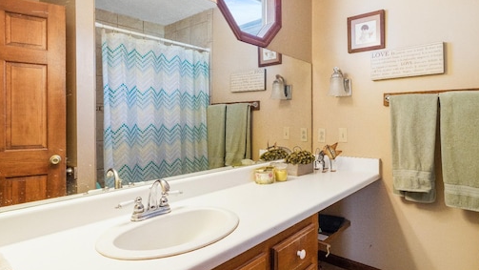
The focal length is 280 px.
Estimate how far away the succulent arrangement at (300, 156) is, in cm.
187.8
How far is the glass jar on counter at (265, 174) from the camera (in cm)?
162.3
